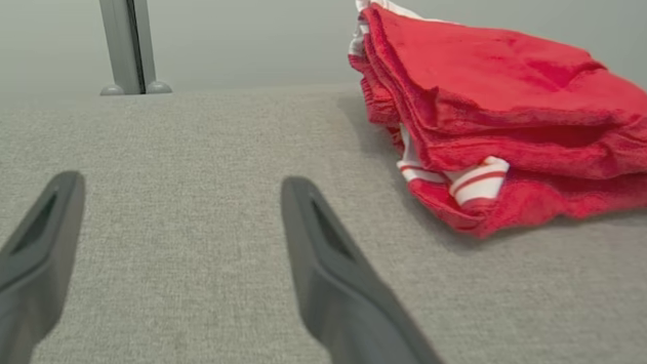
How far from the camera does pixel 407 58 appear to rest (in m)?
0.327

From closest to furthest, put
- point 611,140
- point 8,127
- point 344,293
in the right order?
point 344,293 < point 611,140 < point 8,127

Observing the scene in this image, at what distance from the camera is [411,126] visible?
1.012 feet

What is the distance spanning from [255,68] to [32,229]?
671 millimetres

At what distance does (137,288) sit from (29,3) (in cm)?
56.2

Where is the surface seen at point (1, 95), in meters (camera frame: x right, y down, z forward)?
(-0.479, -0.131, 0.669)

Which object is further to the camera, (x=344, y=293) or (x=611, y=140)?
(x=611, y=140)

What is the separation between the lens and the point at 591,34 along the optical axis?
0.770 metres

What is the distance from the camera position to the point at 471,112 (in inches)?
11.49

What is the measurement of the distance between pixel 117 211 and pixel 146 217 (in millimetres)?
19

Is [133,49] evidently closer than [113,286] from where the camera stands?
No

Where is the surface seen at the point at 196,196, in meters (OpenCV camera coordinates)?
(-0.075, 0.008, 0.298)

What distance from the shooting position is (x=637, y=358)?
247mm

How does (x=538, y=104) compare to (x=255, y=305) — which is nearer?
(x=255, y=305)

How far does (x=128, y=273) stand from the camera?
9.52 inches

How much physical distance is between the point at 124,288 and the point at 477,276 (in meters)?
0.172

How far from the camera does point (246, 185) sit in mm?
313

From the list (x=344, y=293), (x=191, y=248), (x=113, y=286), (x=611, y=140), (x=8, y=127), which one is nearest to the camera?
(x=344, y=293)

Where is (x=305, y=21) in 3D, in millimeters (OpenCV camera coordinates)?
(-25, -221, 697)

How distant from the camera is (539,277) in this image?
27.8cm

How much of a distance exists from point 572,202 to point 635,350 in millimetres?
85

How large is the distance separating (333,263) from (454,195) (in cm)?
21.1

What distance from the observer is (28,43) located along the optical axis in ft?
2.082
